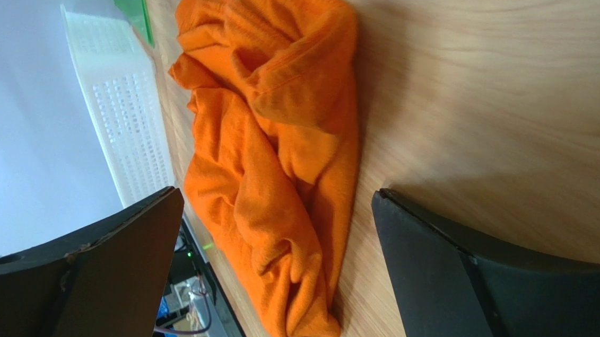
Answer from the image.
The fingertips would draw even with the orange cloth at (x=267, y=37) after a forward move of 63 mm.
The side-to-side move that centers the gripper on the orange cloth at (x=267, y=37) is 5 mm to the left.
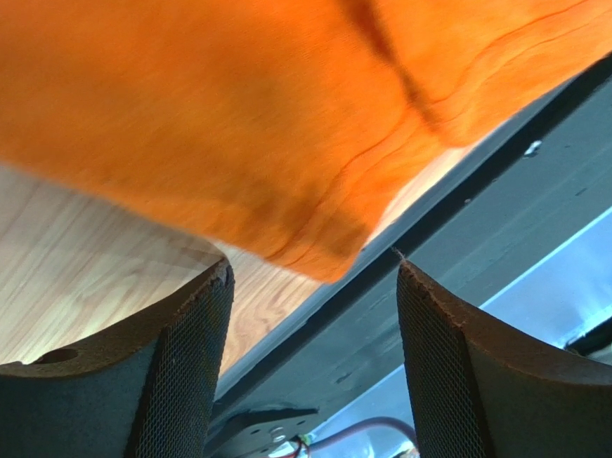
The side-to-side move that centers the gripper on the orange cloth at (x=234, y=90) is 15 mm to the left.
